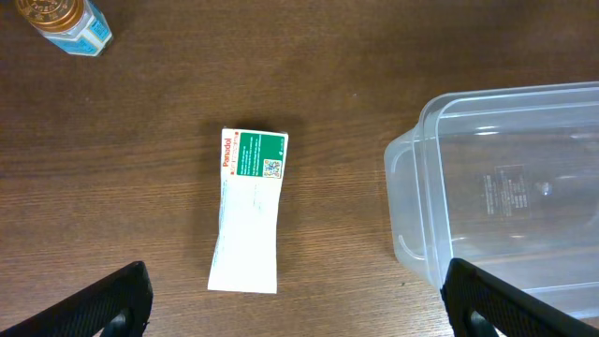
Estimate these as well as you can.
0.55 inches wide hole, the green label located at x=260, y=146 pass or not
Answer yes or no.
No
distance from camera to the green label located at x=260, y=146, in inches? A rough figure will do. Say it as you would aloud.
Nine inches
